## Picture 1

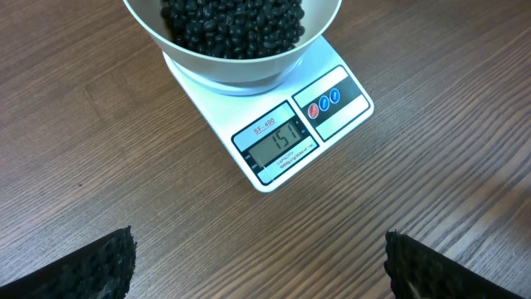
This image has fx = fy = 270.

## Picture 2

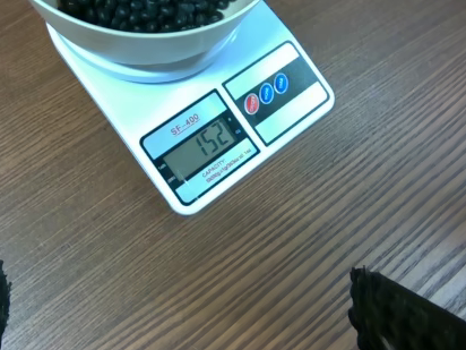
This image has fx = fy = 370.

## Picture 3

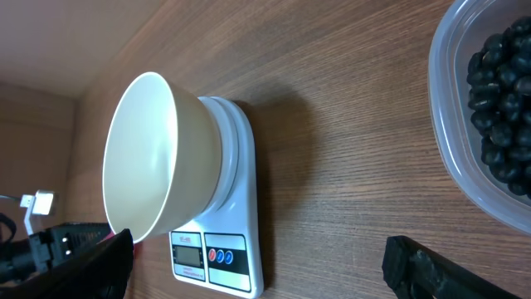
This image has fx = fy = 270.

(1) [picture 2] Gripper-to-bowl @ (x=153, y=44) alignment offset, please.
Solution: left by 0.016m; up by 0.043m
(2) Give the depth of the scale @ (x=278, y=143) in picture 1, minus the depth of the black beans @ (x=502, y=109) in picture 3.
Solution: 0.130m
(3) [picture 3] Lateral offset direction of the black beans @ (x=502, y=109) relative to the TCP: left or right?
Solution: right
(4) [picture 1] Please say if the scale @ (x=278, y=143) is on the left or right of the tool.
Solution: right
